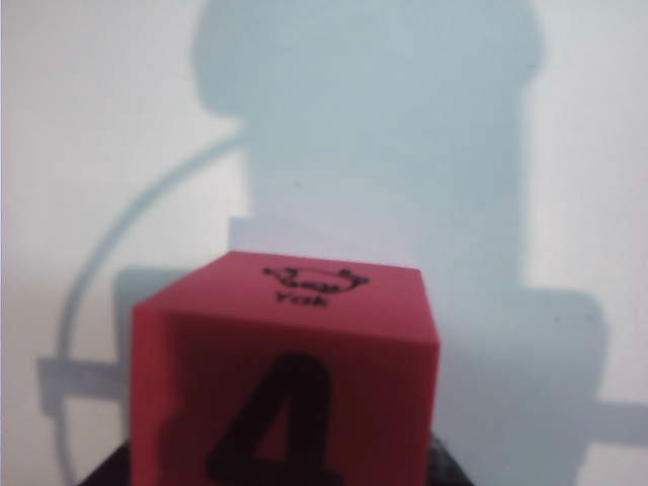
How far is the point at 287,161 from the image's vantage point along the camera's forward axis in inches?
4.70

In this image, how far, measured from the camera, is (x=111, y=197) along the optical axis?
0.417 ft

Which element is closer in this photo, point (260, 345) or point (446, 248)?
point (260, 345)

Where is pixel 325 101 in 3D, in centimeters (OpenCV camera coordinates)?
(-0.1, -3.5, 11.6)

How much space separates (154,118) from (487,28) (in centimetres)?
8.6

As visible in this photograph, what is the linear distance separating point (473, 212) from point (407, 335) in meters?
0.054

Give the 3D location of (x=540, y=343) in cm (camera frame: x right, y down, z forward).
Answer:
(5.4, 2.6, 11.9)

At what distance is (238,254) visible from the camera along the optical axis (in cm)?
12.1

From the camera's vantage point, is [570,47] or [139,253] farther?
[139,253]

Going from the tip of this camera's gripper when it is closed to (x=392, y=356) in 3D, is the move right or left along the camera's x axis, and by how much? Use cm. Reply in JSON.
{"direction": "right", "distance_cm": 1.9}

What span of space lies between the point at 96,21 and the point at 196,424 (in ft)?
0.345

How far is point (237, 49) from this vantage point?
116mm

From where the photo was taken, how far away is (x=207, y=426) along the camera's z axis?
75 mm

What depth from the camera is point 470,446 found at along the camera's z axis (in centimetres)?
12.6

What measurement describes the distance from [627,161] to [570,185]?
1.4cm

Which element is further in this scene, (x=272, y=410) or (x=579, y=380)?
(x=579, y=380)

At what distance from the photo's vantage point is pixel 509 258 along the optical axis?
0.382 ft

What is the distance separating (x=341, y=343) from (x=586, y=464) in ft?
0.309

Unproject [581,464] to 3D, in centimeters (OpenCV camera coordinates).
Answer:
(6.7, 5.9, 12.3)

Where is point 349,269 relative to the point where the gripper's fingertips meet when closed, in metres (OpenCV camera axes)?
(0.014, -0.030, 0.017)

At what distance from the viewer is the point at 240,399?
0.074 m

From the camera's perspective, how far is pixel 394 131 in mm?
115

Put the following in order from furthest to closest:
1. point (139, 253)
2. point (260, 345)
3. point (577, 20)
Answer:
point (139, 253) > point (577, 20) > point (260, 345)

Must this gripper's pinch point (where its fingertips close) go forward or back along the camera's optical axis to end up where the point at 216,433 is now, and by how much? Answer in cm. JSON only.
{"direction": "back", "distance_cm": 2.0}

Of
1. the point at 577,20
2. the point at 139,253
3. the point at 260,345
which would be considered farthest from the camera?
the point at 139,253

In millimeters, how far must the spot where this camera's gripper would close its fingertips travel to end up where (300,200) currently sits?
54

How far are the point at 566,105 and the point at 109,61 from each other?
0.115 metres
